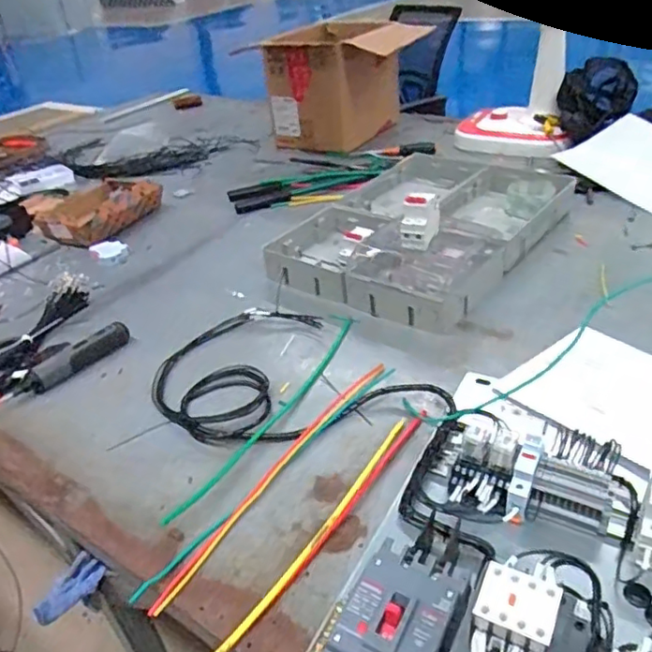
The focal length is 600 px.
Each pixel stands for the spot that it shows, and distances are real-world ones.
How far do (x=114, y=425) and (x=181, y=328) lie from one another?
8.60 inches

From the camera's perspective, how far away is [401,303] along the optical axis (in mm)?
872

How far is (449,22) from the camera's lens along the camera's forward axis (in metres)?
2.141

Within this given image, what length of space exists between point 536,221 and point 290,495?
0.635m

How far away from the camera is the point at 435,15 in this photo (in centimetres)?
218.3

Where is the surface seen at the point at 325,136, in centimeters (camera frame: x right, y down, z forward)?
(-0.1, -47.0, 147.5)

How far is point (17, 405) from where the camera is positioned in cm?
81.1

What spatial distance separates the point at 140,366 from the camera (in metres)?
0.848

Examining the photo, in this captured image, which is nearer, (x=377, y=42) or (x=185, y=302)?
(x=185, y=302)

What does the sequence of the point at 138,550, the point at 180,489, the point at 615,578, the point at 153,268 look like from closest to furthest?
the point at 615,578, the point at 138,550, the point at 180,489, the point at 153,268

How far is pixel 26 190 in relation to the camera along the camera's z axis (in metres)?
1.466

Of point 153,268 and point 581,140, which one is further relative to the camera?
point 581,140

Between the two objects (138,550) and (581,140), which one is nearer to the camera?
(138,550)

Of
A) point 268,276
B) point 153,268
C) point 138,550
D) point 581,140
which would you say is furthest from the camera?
point 581,140

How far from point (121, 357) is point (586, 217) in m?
0.841

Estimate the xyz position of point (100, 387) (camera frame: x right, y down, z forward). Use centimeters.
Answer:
(-31.1, 8.5, 82.3)

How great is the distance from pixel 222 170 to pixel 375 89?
0.452 m

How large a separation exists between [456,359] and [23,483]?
0.563 meters

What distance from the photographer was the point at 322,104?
4.713 feet

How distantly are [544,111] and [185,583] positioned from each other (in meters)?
1.266

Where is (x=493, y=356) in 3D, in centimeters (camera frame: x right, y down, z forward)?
(23.0, 4.2, 81.8)

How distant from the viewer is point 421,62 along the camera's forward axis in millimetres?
2229

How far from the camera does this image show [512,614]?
35.5 cm
